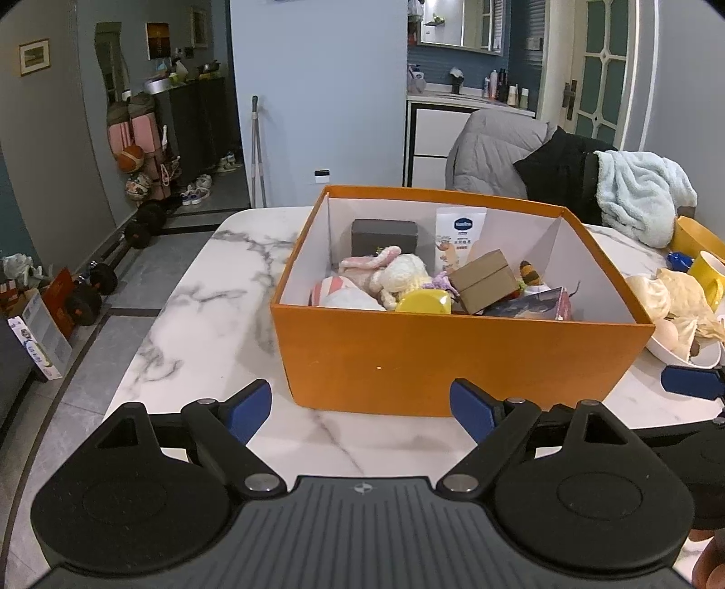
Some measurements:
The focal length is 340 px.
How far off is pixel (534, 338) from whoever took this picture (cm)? about 20.0 cm
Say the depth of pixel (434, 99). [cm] about 158.5 cm
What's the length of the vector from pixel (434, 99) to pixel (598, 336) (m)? about 1.808 m
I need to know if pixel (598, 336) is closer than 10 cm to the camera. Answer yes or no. no
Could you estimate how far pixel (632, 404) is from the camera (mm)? about 262 mm
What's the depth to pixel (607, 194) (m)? about 0.587 m
